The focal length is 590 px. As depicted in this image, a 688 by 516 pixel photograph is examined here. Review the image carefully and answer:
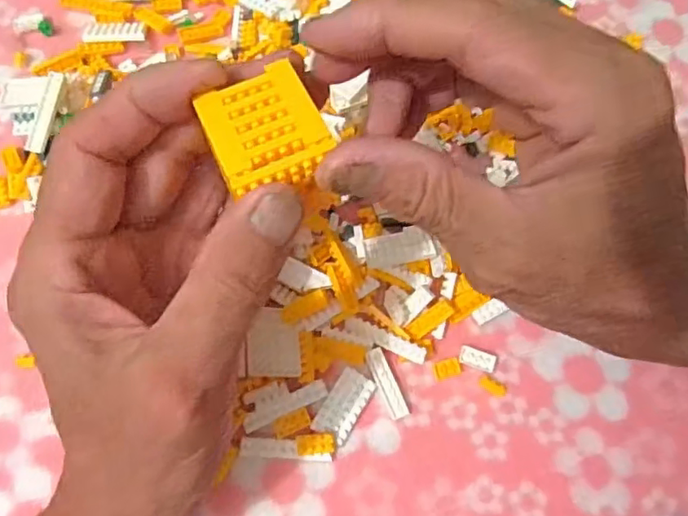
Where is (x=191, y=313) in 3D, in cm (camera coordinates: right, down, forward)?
(-4.1, 1.5, 15.7)

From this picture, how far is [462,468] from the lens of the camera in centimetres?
26.3

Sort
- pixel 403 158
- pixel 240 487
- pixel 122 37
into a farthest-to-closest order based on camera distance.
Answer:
pixel 122 37 > pixel 240 487 > pixel 403 158

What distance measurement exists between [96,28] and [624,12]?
0.990 feet

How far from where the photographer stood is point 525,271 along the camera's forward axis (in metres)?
0.176

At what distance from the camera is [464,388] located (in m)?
0.275

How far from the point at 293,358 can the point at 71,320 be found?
0.122 metres

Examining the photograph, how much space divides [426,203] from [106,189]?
3.74 inches

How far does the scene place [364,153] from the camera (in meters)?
0.160

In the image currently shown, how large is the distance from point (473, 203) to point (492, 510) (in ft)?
0.503

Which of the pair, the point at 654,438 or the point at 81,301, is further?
the point at 654,438

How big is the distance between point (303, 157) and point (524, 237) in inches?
2.67

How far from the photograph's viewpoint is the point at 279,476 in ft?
0.838

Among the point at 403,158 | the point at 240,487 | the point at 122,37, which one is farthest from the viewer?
the point at 122,37

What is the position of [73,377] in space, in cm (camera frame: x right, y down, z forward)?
(-7.7, 3.4, 16.7)

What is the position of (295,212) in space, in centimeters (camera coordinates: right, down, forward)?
(-1.4, -1.3, 16.7)

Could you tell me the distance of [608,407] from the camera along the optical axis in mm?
275

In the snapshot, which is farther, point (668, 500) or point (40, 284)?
point (668, 500)

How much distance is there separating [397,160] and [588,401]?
0.175 metres

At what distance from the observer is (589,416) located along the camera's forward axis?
10.76 inches

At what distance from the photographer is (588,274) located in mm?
173

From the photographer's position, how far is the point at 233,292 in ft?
0.519

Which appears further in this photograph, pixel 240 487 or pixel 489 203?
pixel 240 487
